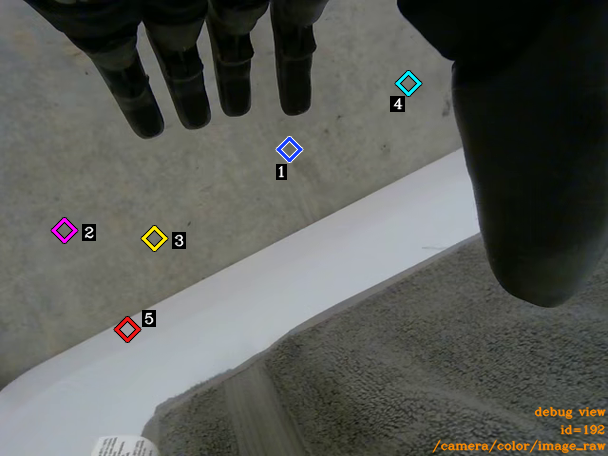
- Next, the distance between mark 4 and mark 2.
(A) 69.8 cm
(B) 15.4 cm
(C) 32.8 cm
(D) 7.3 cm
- (A) 69.8 cm
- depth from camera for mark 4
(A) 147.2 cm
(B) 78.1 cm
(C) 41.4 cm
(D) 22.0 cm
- (B) 78.1 cm
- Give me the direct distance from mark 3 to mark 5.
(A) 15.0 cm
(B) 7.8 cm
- (A) 15.0 cm
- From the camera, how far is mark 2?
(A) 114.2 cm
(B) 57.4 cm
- (B) 57.4 cm
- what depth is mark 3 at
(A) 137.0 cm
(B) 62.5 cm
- (B) 62.5 cm
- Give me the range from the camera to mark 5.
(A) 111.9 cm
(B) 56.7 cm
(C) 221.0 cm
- (B) 56.7 cm
